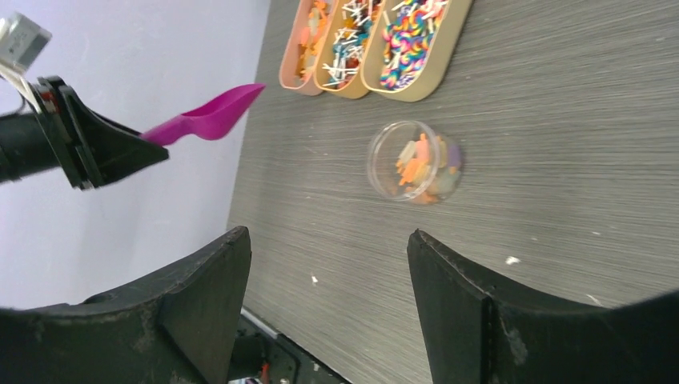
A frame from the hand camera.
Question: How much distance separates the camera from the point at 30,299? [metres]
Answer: approximately 0.607 m

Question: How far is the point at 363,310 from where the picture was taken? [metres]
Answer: approximately 0.427 m

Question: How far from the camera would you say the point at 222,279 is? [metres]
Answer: approximately 0.112 m

